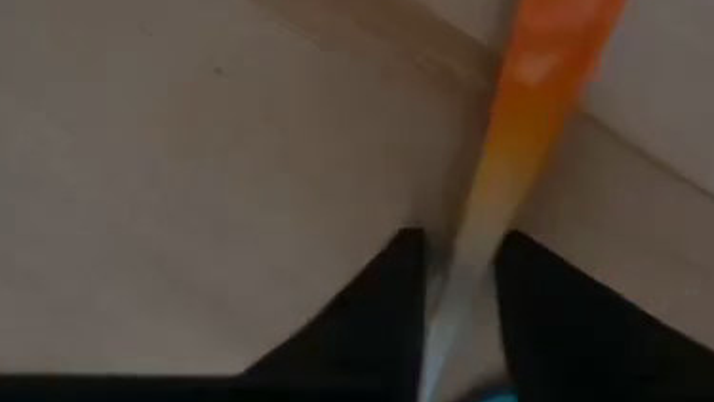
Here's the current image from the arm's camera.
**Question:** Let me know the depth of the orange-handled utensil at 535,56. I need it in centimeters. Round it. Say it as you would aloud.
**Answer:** nine centimetres

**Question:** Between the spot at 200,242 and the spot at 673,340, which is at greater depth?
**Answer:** the spot at 200,242

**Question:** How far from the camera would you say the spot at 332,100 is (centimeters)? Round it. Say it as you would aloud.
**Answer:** ten centimetres

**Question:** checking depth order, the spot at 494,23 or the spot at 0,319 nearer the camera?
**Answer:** the spot at 494,23

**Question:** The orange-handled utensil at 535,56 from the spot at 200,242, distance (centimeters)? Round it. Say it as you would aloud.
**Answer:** six centimetres

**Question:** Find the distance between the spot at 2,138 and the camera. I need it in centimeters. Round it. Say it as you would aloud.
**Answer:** ten centimetres

